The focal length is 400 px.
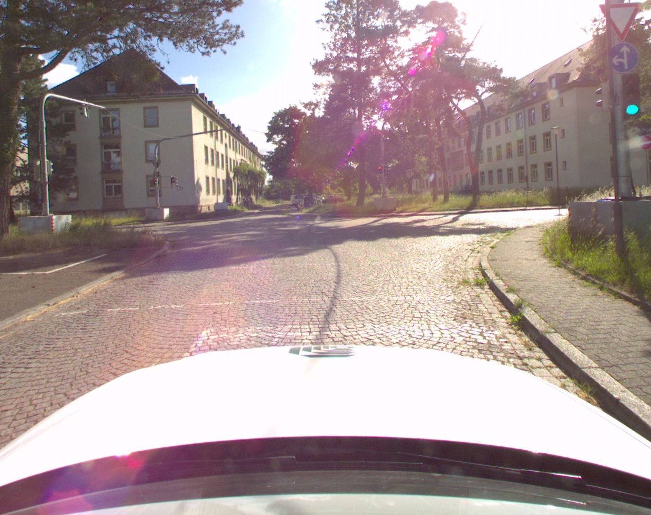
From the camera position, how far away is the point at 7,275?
28.6 ft

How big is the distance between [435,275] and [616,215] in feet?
10.6

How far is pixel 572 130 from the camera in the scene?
41885 mm

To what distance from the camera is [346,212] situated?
101ft

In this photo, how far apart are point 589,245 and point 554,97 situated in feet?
151

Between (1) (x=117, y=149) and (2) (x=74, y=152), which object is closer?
(1) (x=117, y=149)

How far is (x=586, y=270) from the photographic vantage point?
21.2 ft

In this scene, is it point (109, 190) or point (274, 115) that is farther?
point (274, 115)

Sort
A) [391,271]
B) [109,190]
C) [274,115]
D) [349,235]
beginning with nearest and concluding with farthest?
[391,271] → [349,235] → [109,190] → [274,115]

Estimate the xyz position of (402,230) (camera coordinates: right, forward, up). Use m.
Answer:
(3.02, 15.90, 1.10)

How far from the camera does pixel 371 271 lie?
791 cm

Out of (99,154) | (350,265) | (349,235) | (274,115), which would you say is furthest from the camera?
(274,115)

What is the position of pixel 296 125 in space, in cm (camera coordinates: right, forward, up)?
(-368, 4805, 1621)

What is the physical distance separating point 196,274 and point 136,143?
120 ft

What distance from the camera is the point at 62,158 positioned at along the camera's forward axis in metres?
36.6

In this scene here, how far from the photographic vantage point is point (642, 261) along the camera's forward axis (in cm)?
553

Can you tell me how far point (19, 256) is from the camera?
11518mm

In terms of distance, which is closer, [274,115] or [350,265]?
[350,265]

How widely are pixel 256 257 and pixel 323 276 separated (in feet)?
10.2

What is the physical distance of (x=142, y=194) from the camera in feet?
130

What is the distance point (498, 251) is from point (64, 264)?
10.5 m

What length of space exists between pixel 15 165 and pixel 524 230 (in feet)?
59.7

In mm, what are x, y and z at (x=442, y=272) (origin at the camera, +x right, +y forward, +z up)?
(2189, 7718, -247)
